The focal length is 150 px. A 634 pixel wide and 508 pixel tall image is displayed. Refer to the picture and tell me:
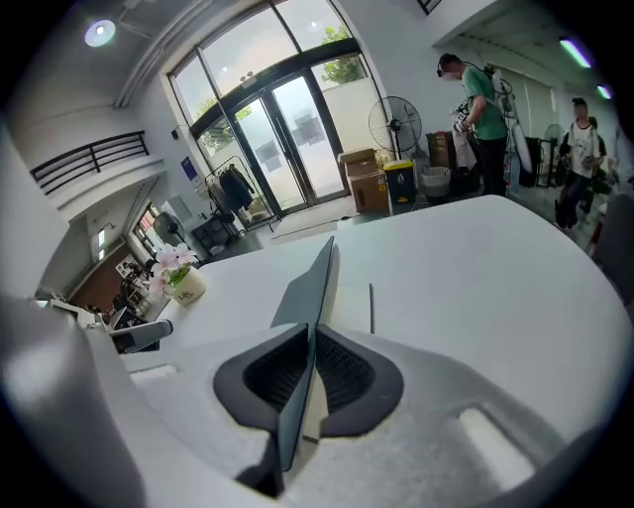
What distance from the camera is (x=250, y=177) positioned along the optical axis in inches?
96.47

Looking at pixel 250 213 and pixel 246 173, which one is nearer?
pixel 246 173

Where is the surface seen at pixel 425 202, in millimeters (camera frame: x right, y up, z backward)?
(1458, 619, -1654)

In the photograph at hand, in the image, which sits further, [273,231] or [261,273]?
[273,231]

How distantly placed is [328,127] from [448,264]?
108.94 inches

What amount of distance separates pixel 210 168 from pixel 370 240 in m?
3.639

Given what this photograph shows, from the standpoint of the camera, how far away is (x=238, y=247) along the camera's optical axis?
110.50 inches

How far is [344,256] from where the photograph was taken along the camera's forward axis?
0.300 metres

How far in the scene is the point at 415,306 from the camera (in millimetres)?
167

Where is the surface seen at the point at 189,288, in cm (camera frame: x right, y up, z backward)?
(-37.0, -11.3, -36.6)

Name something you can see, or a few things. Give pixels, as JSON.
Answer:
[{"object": "grey cover", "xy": [309, 282]}]

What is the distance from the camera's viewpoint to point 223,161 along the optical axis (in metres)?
2.506

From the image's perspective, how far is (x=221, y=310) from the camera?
30.4cm

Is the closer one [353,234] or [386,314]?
[386,314]

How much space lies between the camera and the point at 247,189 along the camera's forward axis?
2385mm

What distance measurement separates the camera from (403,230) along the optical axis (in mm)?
288

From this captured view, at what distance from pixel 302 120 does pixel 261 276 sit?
2799mm

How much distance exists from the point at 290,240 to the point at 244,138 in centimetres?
214.0
